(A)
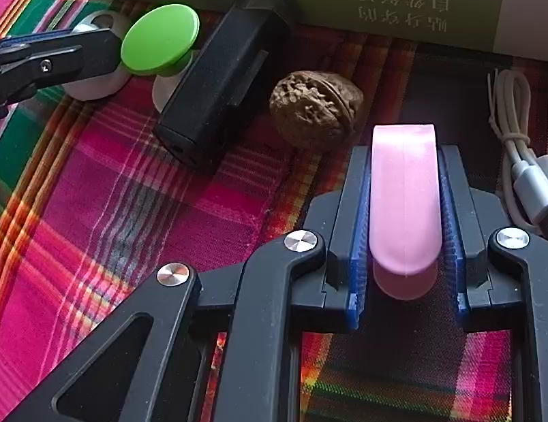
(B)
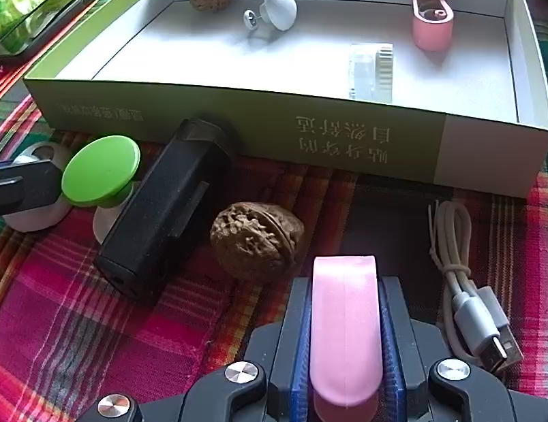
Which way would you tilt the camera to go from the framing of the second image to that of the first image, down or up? down
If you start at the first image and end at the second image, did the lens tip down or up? up
